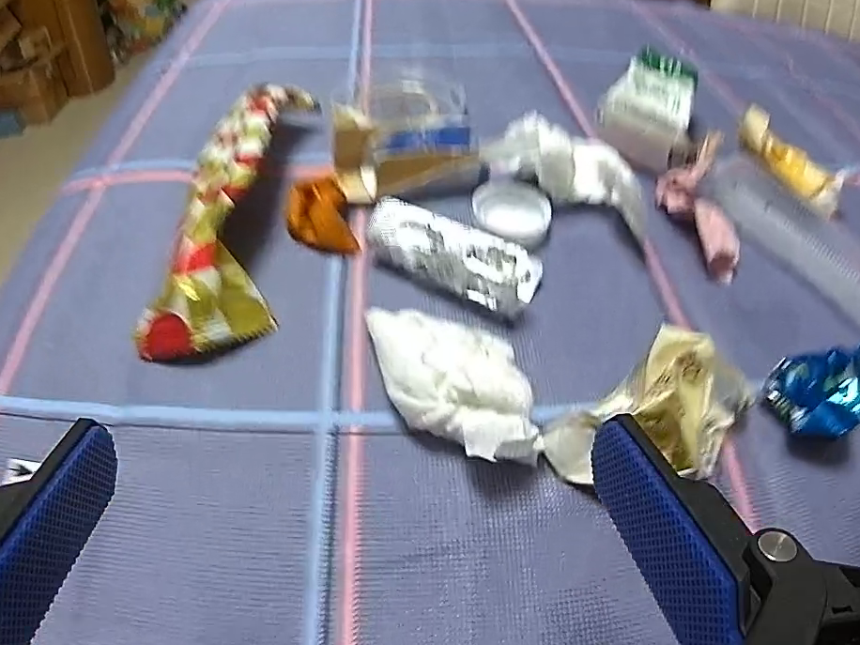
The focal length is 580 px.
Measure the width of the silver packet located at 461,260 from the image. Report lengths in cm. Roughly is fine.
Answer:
~3 cm
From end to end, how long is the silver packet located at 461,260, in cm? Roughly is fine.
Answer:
~8 cm
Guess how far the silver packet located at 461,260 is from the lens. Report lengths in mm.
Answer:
~240 mm
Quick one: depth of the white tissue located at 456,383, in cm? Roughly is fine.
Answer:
~19 cm
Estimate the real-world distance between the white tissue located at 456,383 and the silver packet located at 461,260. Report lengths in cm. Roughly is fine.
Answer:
~7 cm
